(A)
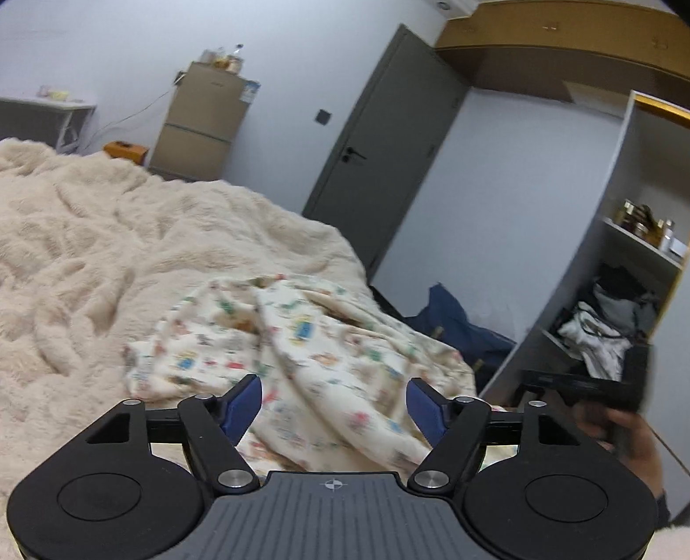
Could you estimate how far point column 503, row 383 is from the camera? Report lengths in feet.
4.0
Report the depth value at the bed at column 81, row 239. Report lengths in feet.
1.6
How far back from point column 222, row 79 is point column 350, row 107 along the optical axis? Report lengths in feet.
2.3
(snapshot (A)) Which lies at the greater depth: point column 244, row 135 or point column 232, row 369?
point column 244, row 135
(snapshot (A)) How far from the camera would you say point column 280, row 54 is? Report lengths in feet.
5.5
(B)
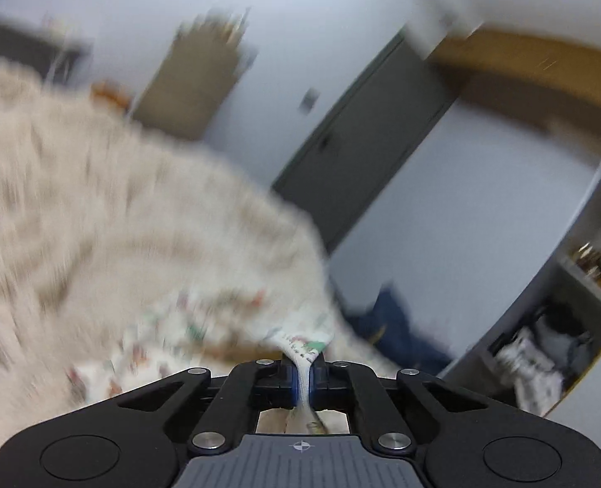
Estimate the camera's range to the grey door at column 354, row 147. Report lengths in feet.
7.2
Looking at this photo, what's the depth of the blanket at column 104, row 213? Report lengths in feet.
1.6
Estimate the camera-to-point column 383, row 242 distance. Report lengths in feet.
7.0
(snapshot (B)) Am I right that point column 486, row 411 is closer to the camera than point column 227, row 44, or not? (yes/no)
yes
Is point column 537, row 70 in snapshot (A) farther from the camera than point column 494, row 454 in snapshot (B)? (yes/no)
yes
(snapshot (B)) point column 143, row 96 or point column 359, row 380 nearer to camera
point column 359, row 380
